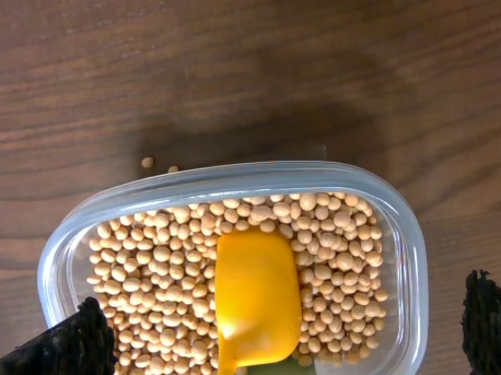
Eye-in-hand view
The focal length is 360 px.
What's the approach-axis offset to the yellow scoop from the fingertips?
5.0cm

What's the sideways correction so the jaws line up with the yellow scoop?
Left 0.7cm

